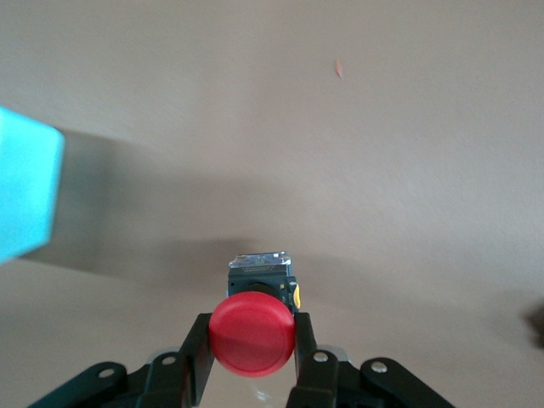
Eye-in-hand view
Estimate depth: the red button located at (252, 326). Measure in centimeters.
Roughly 13.7 cm
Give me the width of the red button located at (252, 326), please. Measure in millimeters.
Roughly 36 mm
